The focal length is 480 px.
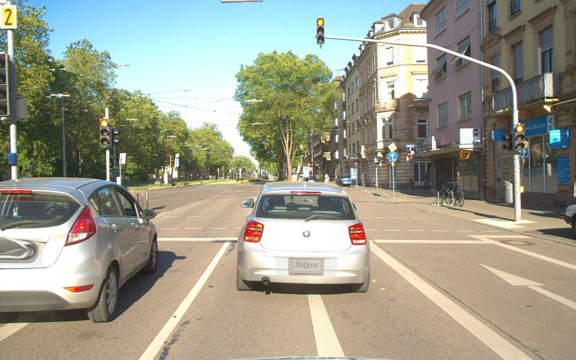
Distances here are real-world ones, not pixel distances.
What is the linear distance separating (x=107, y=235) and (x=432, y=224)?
482 inches

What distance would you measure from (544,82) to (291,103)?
44848mm

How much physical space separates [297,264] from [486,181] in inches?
915

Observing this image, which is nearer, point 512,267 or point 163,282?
point 163,282

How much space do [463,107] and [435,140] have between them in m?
3.86

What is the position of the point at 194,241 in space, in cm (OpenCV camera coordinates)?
(-223, 138, 1098)

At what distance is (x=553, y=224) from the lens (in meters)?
14.8

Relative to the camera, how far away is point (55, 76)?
164 feet

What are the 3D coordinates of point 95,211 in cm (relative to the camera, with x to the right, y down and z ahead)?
(-202, 33, 495)

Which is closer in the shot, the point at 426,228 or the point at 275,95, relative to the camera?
the point at 426,228

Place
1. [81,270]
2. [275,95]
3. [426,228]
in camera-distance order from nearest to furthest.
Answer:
[81,270] < [426,228] < [275,95]

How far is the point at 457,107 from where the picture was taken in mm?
30565

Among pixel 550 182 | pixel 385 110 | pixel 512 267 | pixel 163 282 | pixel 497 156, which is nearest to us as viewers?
pixel 163 282

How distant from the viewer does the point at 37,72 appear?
42.3 metres

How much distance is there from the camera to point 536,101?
65.7 feet

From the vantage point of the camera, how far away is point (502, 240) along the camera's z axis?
38.7ft

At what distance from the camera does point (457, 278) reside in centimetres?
741

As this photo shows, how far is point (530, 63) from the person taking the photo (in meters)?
21.8

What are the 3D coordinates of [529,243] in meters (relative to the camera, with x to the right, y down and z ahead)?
(5.58, 1.48, 11.40)

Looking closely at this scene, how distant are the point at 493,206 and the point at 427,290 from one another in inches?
674

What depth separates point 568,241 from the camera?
11.5 m

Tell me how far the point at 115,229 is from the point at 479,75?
2589 cm

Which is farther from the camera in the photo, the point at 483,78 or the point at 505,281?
the point at 483,78
